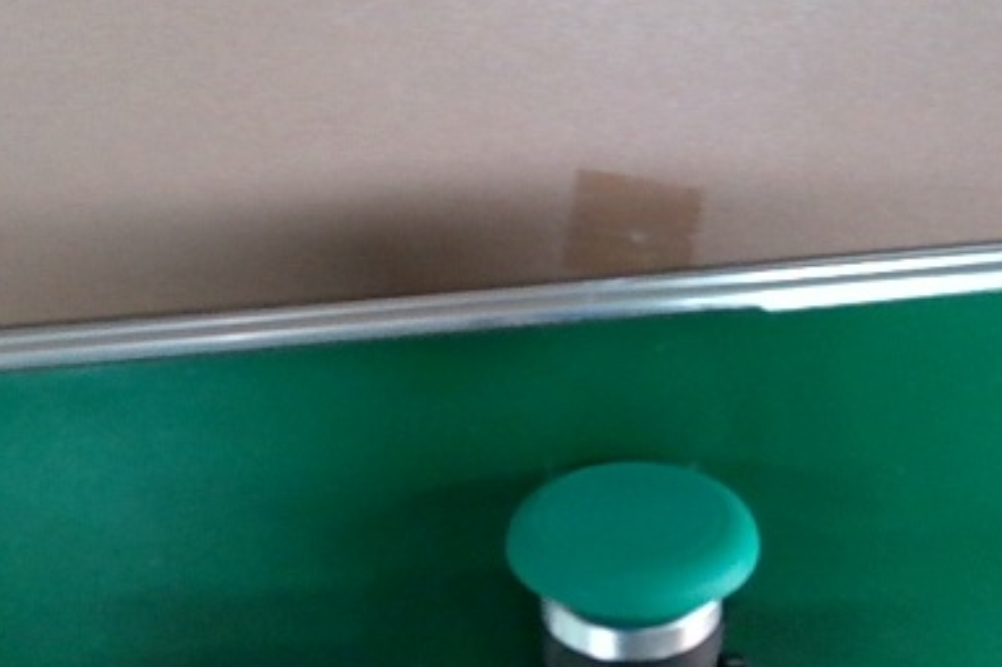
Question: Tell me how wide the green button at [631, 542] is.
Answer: 39 mm

